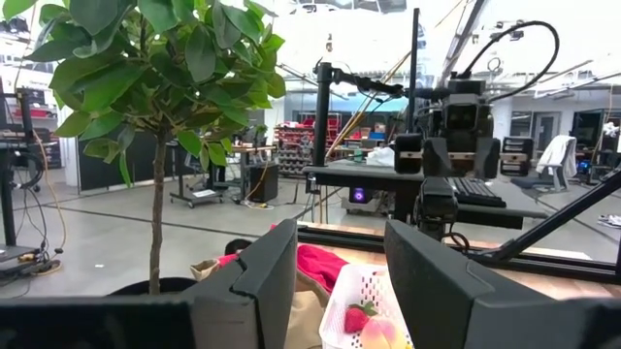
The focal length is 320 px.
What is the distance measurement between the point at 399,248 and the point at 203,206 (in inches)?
151.72

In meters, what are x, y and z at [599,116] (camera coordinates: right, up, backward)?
(3.631, 0.771, -3.948)

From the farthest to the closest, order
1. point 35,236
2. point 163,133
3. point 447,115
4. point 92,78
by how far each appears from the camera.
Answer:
point 35,236 > point 447,115 > point 163,133 > point 92,78

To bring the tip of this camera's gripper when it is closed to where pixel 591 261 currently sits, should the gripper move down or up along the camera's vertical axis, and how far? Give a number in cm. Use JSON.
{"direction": "down", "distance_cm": 15.0}

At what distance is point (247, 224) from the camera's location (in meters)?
3.127

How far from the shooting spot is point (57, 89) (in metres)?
0.209

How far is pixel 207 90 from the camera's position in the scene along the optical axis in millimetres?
250

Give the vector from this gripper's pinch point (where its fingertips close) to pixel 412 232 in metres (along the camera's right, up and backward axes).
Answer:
(0.019, 0.003, 0.017)

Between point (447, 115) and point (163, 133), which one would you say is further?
point (447, 115)

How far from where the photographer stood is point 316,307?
1.452ft

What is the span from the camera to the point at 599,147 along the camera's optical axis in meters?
3.960

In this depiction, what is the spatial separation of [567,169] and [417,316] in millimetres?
4311

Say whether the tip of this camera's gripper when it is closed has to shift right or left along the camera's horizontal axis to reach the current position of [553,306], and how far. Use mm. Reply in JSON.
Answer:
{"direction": "right", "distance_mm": 21}

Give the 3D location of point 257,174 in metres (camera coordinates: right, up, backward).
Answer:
(-0.674, 0.042, -3.816)

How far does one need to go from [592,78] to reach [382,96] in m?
3.952

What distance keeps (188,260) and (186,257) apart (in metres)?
0.048

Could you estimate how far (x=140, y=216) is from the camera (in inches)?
129.88

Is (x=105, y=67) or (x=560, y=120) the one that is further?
(x=560, y=120)

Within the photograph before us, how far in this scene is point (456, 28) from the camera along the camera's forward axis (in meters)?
3.521

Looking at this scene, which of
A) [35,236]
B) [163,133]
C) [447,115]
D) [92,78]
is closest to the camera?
[92,78]

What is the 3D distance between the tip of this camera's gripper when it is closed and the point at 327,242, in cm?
66.8

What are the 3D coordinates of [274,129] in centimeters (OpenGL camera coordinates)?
(-60.4, 74.1, -485.2)

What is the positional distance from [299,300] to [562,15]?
4.787m

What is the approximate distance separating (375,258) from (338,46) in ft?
13.156

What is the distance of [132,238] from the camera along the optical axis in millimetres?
2716

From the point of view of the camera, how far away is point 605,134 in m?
3.927
